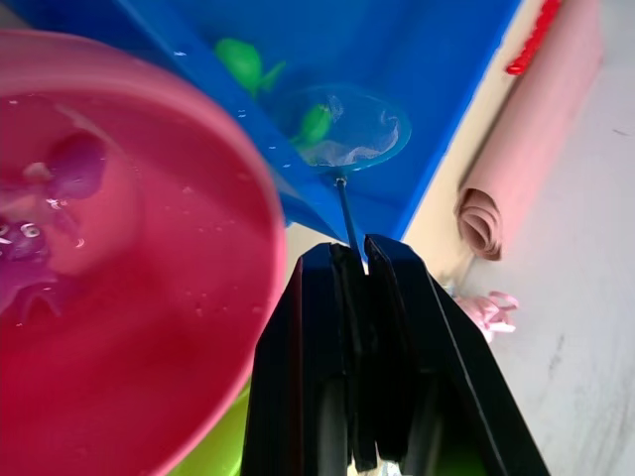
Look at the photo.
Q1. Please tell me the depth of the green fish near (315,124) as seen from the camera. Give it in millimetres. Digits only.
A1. 194

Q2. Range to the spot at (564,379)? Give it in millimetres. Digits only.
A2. 528

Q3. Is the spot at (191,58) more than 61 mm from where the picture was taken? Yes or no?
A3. Yes.

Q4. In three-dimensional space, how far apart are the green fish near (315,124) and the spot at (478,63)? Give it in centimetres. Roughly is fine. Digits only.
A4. 12

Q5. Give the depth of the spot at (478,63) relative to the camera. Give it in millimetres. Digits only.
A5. 237

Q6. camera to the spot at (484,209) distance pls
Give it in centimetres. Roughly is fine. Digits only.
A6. 49

